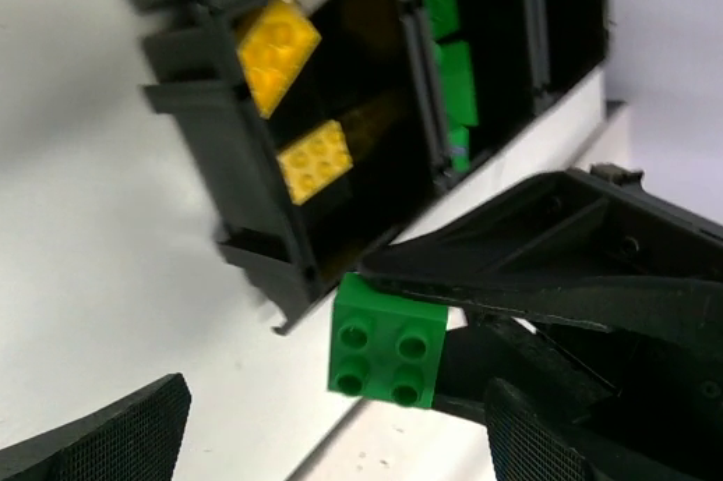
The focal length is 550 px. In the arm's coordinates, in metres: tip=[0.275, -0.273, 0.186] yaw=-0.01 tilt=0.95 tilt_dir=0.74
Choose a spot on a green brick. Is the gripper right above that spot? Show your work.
Green brick: at (387, 345)
Where the gripper would land: (88, 281)
Error right in the picture: about 0.013 m
Error up in the picture: about 0.010 m (measured in the arm's xy plane; from this camera angle, the point appears below the landing spot)
Picture right, in the arm's axes = (cos(yaw), sin(yaw)) = (cos(-0.01), sin(-0.01)) = (1.000, -0.010)
Picture up, in the arm's axes = (-sin(yaw), cos(yaw)) = (0.010, 1.000)
Move = error right * picture right + error up * picture up = 0.013 * (1.000, -0.010) + 0.010 * (0.010, 1.000) = (0.013, 0.010) m
New position = tip + move = (0.275, -0.273) + (0.013, 0.010) = (0.288, -0.263) m
Distance to move = sqrt(0.013^2 + 0.010^2) = 0.016 m
Lined up (within 0.02 m)? 0.016 < 0.02, so yes
